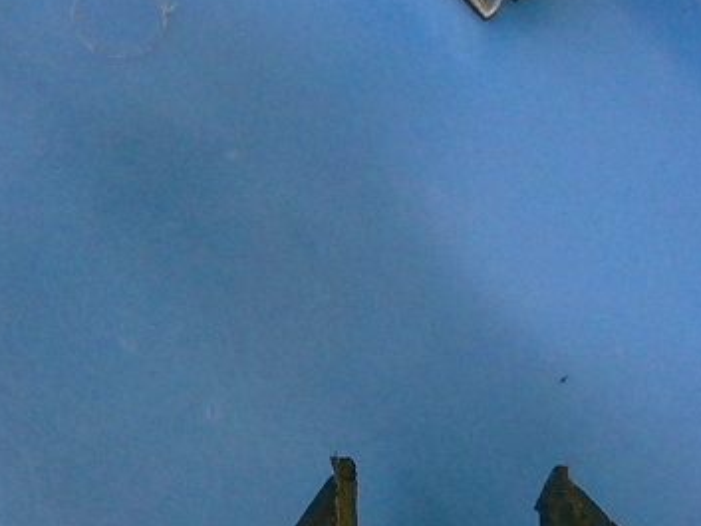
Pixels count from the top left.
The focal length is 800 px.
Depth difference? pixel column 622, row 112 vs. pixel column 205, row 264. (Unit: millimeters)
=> 32 mm.
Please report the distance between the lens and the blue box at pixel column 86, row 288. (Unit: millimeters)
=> 131 mm.
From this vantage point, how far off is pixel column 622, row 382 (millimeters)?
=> 147 mm.
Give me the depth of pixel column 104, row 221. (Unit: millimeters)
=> 136 mm.
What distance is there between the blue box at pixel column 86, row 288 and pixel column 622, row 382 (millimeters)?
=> 97 mm.
